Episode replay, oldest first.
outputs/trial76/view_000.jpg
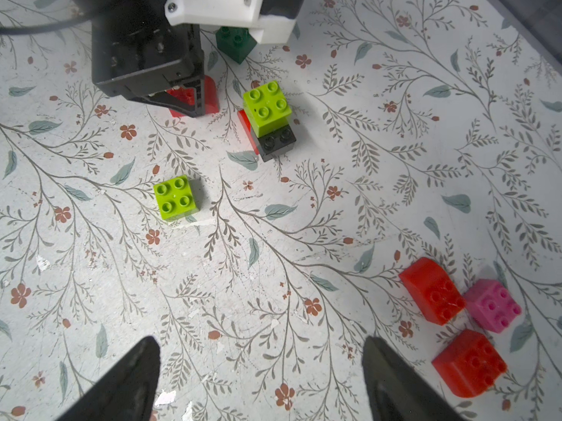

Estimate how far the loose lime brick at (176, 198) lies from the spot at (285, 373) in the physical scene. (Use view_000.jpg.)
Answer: ~17.9 cm
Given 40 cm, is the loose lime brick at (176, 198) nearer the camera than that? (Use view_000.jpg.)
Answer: Yep
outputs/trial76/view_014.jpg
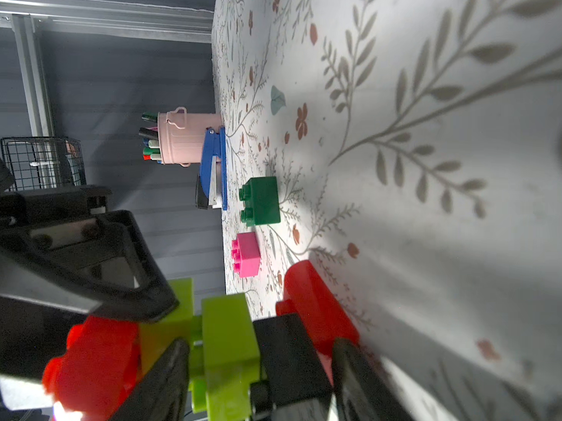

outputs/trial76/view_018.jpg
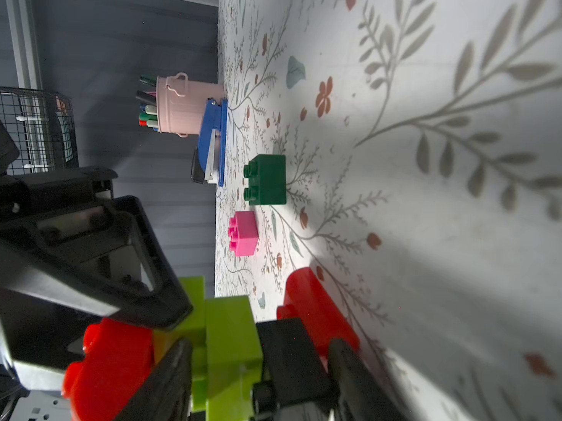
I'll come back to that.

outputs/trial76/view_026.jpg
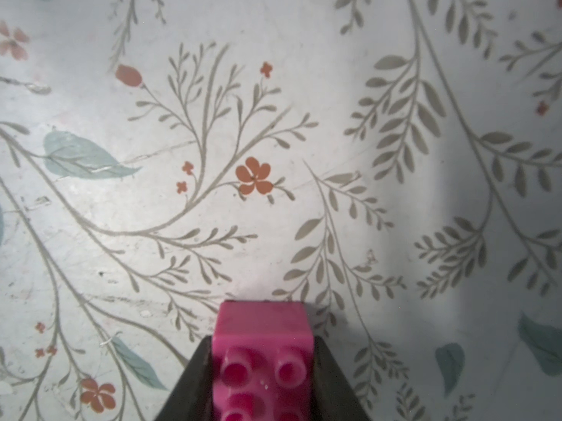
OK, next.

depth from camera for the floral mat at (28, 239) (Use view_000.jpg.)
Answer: ~22.3 cm
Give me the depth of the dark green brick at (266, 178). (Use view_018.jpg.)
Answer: ~16.7 cm
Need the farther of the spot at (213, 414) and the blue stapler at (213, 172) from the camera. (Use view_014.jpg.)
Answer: The blue stapler at (213, 172)
